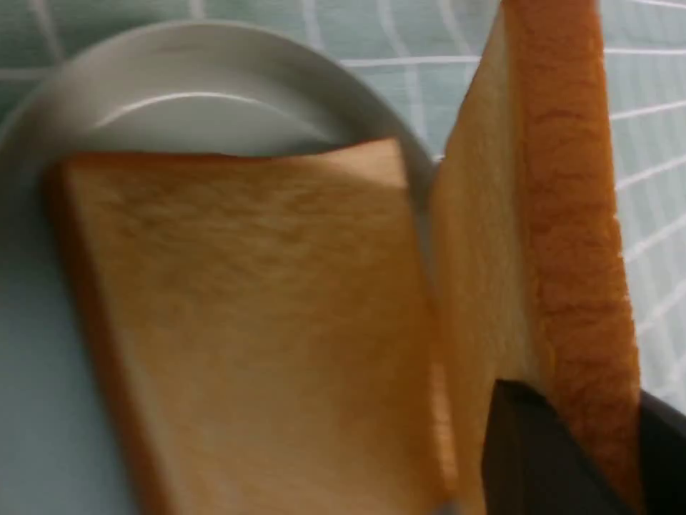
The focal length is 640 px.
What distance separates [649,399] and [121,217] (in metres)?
0.115

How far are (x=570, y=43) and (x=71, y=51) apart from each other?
0.396 feet

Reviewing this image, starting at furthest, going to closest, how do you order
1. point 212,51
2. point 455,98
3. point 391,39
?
point 455,98 > point 391,39 > point 212,51

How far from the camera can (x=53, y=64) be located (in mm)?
159

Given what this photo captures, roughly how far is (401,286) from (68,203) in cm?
11.2

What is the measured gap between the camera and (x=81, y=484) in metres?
0.143

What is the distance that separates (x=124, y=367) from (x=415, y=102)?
6.87 inches

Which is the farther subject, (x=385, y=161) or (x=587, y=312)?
(x=385, y=161)

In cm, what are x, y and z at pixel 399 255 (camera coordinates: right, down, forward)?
(1.9, -0.1, 21.8)

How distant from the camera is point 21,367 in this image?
5.44 inches

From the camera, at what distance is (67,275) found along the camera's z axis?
149 mm

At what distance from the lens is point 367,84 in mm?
229

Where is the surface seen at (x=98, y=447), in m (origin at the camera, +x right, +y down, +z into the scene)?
(-0.057, 0.044, 0.148)

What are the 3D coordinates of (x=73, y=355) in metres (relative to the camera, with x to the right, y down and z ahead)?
(-0.063, 0.023, 0.148)

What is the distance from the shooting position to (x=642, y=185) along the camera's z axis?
0.450m

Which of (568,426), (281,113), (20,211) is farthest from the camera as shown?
(281,113)

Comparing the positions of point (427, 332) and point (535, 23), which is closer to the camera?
point (535, 23)

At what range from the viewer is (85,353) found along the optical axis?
0.150 meters

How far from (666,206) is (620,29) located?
5.09 inches

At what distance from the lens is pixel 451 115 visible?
0.292m

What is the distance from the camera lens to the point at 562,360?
0.100 metres

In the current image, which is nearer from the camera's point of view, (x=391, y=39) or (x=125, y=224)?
(x=125, y=224)

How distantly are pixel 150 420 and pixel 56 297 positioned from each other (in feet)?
0.118
